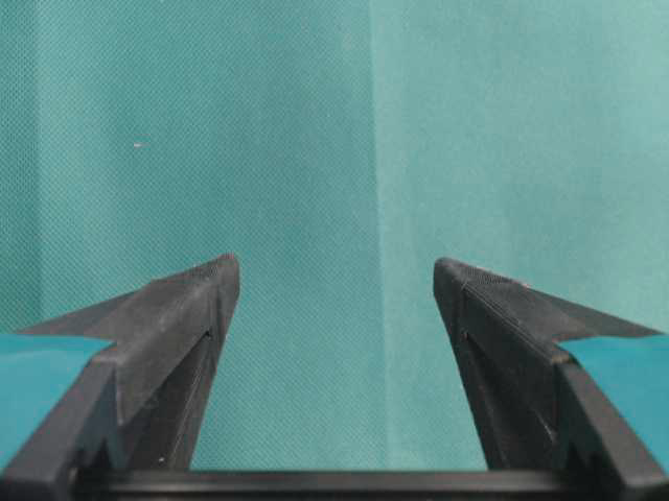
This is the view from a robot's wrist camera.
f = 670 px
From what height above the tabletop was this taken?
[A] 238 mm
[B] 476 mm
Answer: A
